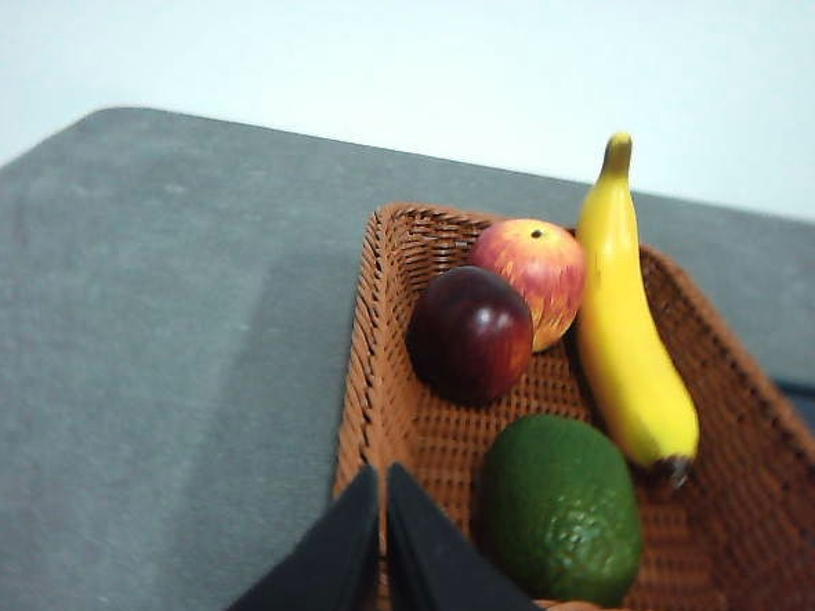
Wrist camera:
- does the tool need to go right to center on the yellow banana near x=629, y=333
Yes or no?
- yes
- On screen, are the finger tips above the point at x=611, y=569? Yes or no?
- yes
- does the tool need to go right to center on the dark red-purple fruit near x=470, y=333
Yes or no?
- yes
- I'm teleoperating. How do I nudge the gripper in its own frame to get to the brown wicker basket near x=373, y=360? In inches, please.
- 0.2 inches to the left, 1.1 inches down, 5.1 inches forward
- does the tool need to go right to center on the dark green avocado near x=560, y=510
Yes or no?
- yes
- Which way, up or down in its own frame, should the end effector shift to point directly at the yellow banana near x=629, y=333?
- down
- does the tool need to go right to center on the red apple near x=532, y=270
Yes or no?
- yes
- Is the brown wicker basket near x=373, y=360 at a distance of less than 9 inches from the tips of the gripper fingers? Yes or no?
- yes
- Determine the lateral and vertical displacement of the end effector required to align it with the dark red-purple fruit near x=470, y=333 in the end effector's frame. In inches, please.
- 1.6 inches to the right, 1.3 inches down
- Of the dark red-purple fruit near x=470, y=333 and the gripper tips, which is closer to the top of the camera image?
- the dark red-purple fruit near x=470, y=333
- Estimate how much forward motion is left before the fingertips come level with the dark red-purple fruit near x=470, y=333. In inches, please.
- 6.8 inches
